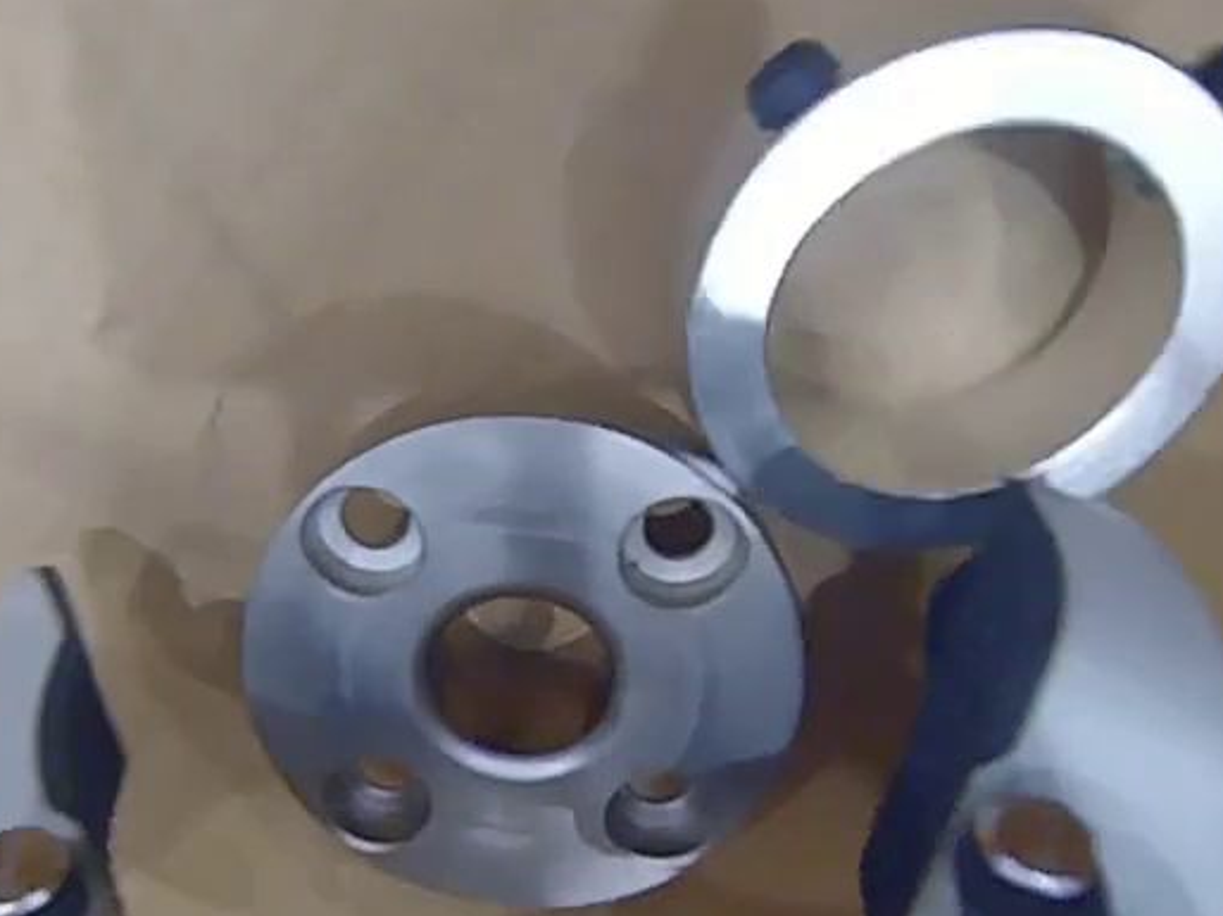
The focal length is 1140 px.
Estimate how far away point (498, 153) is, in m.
0.110
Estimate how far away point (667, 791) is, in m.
0.117
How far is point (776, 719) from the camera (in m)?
0.110
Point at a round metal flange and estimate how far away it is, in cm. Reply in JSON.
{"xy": [527, 650], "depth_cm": 12.7}
